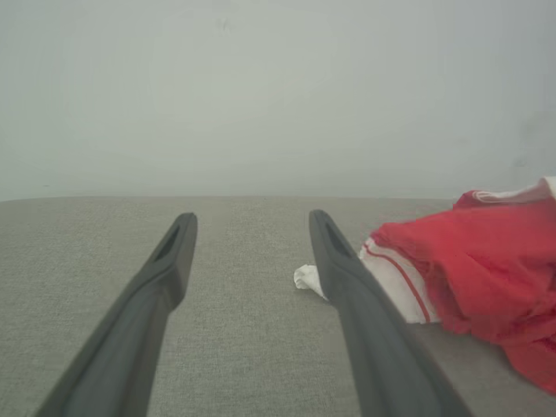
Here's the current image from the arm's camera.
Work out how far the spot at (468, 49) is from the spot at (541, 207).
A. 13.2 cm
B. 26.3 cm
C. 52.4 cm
C
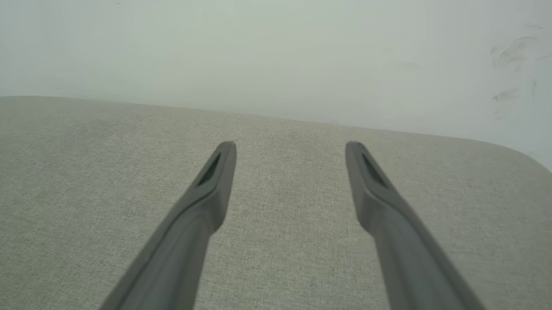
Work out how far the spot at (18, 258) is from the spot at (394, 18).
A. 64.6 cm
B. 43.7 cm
A
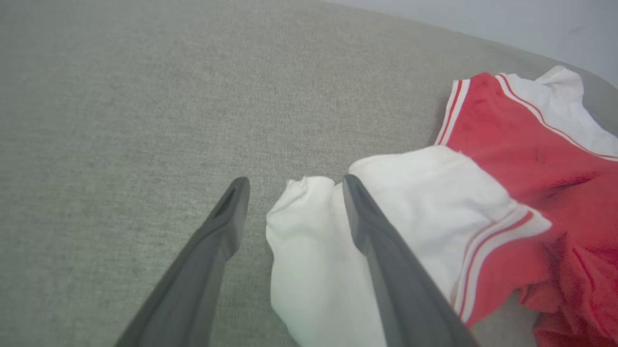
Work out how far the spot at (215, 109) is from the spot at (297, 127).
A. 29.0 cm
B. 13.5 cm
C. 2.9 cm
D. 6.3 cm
D
